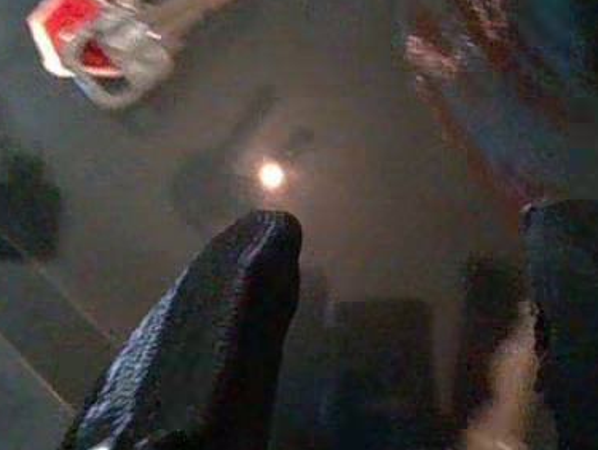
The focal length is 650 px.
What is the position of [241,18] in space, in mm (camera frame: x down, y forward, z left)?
(-56, 172, 16)

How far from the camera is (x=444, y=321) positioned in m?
0.14

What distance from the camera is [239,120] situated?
0.544 ft

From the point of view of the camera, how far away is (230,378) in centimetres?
6.8

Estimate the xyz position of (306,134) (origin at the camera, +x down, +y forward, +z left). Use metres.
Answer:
(-0.023, 0.161, -0.002)

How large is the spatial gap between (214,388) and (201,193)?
102mm

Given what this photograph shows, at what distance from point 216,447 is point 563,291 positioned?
4.6cm

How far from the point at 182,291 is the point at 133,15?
91mm

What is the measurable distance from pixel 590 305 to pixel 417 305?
6.7cm

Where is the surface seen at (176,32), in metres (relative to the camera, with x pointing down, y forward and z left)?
(-0.046, 0.154, 0.029)

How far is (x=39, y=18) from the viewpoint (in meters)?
0.14

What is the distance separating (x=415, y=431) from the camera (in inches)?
5.09

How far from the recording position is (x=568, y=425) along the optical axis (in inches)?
3.17

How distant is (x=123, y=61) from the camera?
148 millimetres

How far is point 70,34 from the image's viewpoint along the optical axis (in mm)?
144

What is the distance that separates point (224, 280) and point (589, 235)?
0.154 feet

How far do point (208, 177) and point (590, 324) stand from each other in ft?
0.35

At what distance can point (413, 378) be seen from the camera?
0.13 metres
